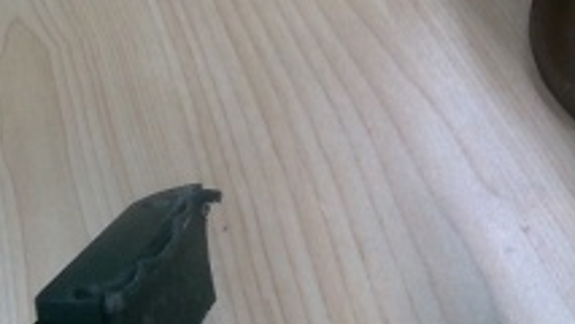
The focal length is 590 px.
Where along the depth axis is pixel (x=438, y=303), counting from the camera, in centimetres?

about 15.3 centimetres

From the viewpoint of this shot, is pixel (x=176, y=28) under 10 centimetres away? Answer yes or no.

no

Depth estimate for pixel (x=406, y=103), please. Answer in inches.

about 7.3 inches

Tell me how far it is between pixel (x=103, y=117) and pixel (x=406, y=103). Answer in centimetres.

about 10.3 centimetres

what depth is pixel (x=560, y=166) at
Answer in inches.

about 6.4 inches

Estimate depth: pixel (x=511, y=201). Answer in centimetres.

about 16.2 centimetres

